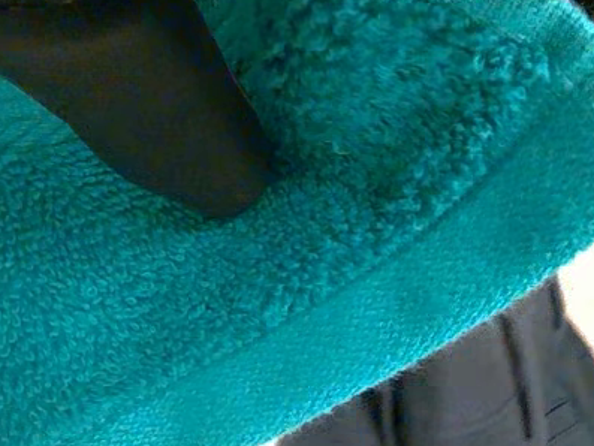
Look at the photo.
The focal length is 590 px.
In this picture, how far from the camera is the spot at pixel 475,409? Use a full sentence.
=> The spot at pixel 475,409 lies at roughly 7.5 in from the camera.
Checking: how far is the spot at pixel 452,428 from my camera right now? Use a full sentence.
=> From the viewpoint of this photo, the spot at pixel 452,428 is 7.4 in away.
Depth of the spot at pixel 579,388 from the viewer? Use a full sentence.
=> Relative to the camera, the spot at pixel 579,388 sits at a depth of 12.8 in.
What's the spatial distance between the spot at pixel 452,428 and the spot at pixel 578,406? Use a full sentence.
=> Measured point to point, the spot at pixel 452,428 and the spot at pixel 578,406 are 6.9 in apart.
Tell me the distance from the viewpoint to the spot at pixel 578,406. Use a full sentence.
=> From the lens, the spot at pixel 578,406 is about 12.6 in away.
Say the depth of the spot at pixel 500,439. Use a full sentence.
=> Along the camera's viewing axis, the spot at pixel 500,439 is 7.6 in out.
